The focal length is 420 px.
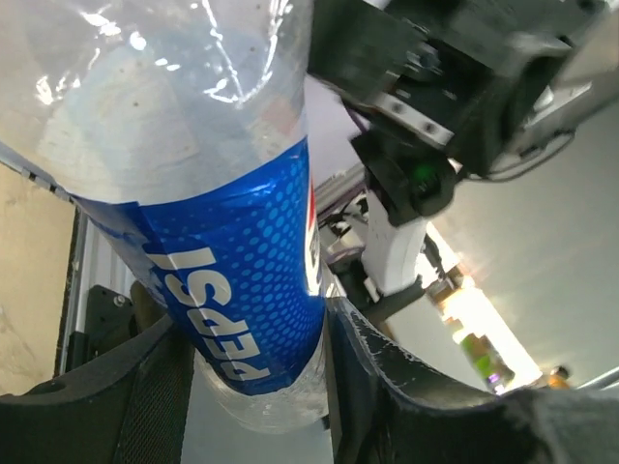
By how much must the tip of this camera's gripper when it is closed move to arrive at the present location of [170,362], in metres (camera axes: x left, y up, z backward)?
(0.020, -0.007, 0.046)

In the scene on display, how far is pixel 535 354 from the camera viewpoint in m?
2.316

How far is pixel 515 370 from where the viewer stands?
95.08 inches

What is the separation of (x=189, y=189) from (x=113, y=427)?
1.62 inches

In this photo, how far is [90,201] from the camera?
0.073m

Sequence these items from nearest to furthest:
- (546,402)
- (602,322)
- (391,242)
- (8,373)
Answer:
(546,402)
(8,373)
(391,242)
(602,322)

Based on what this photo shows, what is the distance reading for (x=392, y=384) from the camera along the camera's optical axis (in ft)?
0.245

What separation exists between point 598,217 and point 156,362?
2786mm

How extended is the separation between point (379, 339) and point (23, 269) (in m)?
0.457

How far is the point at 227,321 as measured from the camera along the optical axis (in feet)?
0.319

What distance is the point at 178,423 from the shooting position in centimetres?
11.0

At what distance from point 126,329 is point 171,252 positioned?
17.18 inches

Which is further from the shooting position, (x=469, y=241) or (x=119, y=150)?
(x=469, y=241)

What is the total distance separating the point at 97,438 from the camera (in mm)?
60

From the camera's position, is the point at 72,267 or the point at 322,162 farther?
the point at 322,162

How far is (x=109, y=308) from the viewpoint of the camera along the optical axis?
0.484 m

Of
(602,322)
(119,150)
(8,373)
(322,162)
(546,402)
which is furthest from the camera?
(602,322)

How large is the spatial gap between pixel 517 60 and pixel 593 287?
2.560 m

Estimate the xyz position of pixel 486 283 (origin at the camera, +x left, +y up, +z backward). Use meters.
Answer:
(-1.037, -0.304, -2.493)

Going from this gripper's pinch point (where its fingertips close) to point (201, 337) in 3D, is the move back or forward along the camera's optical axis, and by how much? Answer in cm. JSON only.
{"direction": "back", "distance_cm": 4.6}

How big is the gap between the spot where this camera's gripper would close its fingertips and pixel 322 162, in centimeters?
57.8

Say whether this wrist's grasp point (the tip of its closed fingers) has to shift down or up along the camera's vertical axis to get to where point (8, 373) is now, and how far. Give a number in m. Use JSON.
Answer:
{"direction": "down", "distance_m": 0.099}

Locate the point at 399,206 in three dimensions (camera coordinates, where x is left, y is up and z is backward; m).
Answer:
(-0.081, 0.023, -0.381)

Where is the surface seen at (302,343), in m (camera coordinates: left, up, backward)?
(0.002, -0.032, -0.120)

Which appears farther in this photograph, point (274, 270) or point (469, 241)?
point (469, 241)

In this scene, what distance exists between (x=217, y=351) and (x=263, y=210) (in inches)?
1.78

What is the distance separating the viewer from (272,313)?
0.102 meters
